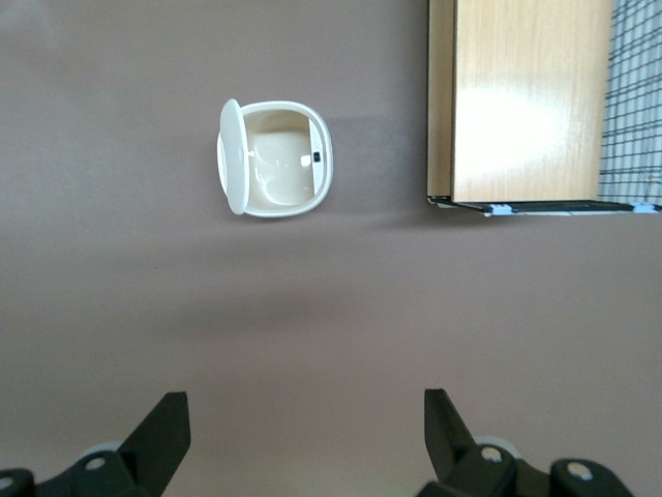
Which way across the photo must the wooden box at pixel [523, 100] be dragged so that it reaches the trash can at pixel [273, 157]? Answer right or left.
Left.
Does the trash can at pixel [273, 157] measure wider than 20 centimeters?
Nope.
